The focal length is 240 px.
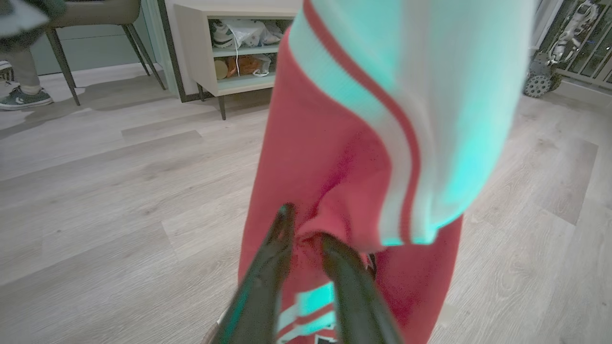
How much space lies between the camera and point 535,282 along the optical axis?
69.4 centimetres

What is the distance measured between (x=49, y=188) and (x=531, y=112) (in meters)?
3.077

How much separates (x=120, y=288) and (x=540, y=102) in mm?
3314

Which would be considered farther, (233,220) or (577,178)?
(577,178)

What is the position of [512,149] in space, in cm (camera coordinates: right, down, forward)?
(121.2, -13.5, 137.7)

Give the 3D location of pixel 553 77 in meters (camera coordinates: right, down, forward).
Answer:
(2.541, -0.976, 2.352)

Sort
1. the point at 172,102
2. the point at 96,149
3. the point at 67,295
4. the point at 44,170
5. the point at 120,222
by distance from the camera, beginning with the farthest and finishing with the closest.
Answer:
the point at 172,102
the point at 96,149
the point at 44,170
the point at 120,222
the point at 67,295

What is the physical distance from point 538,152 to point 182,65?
2173 mm

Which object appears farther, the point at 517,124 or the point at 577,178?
the point at 517,124

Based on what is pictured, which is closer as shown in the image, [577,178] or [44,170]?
[44,170]

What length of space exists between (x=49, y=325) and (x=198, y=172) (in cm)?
59.9

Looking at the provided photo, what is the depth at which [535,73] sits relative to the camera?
227.2cm

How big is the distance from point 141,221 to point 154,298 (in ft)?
0.934

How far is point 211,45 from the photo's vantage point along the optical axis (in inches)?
46.31

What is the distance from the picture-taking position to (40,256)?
63.3 centimetres

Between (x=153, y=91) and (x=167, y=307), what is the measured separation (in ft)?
5.219

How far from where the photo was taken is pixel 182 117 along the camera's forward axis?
1.367m

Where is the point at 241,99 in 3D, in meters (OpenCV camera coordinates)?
(-0.435, -0.499, 1.629)

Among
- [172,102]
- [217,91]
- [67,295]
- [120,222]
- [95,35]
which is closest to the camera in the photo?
[67,295]

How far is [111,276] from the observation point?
1.998ft

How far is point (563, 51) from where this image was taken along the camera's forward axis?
215.4cm

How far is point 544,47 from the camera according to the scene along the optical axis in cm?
252.8

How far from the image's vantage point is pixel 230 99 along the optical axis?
5.310ft
